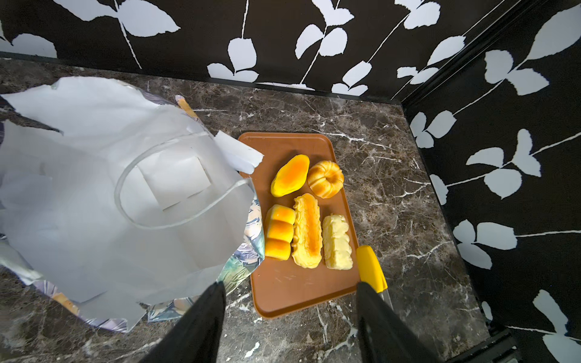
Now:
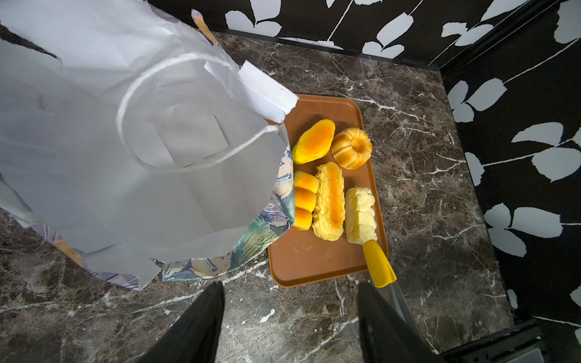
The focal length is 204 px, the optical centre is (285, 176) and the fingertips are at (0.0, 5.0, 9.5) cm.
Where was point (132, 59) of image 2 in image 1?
[123, 126]
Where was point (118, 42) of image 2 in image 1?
[112, 114]
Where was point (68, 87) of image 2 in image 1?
[66, 153]
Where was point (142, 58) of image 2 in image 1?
[131, 124]
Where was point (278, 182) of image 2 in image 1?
[248, 226]
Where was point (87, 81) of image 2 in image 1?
[83, 145]
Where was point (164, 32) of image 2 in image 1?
[152, 105]
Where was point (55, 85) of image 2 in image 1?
[56, 152]
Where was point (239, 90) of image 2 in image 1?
[216, 149]
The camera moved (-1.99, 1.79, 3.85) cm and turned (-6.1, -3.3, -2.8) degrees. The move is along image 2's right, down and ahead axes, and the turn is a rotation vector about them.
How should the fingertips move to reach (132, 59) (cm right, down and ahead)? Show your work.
In image 1: (123, 126)
Lens distortion: small, but non-square pixels can throw off triangulation
Depth ~ 19.2 cm
Right of the camera ~ -14.4 cm
Down from the camera ~ -10.3 cm
From the fingertips = (right, down, depth) - fingertips = (-14.4, -10.3, 19.2) - (0.0, 5.0, 9.5) = (-14.4, -15.3, 9.7) cm
Between the fingers? no
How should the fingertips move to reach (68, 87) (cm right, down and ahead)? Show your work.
In image 1: (66, 153)
Lens distortion: small, but non-square pixels can throw off triangulation
Depth ~ 18.1 cm
Right of the camera ~ -19.3 cm
Down from the camera ~ -7.4 cm
From the fingertips = (right, down, depth) - fingertips = (-19.3, -7.4, 18.1) - (0.0, 5.0, 9.5) = (-19.3, -12.4, 8.6) cm
Between the fingers? no
